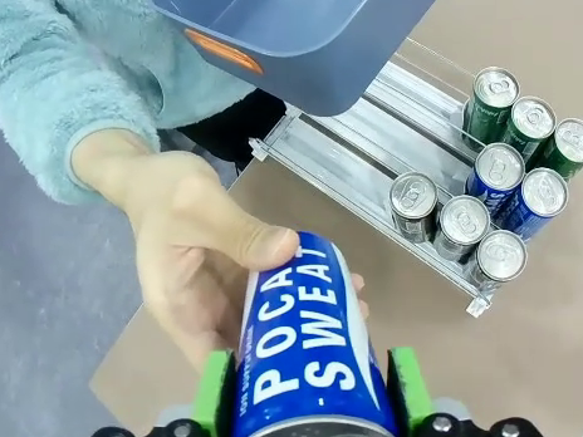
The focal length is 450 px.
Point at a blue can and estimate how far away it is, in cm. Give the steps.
Location: (302, 333)
Edges: (234, 401), (374, 359)
Span in the image = √((374 − 234)² + (401 − 359)²) = 146 px
Real span ≈ 4.4 cm
Distance = focal length × real span / span in the image = 450 × 4.4 / 146 = 13.6 cm
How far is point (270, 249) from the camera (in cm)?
19.1
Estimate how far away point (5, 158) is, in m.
1.88
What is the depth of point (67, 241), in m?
1.69
